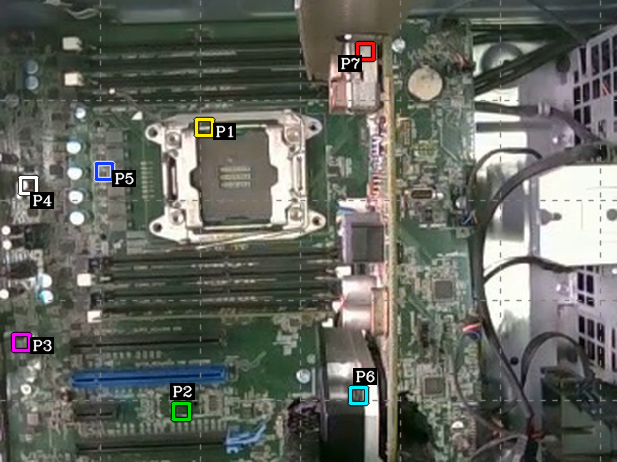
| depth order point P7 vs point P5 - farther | point P5 |
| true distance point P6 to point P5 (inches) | 12 |
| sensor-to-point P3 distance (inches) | 16 |
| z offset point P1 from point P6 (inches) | 10 |
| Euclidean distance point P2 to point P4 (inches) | 6 |
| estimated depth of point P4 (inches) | 15 |
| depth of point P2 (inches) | 16 |
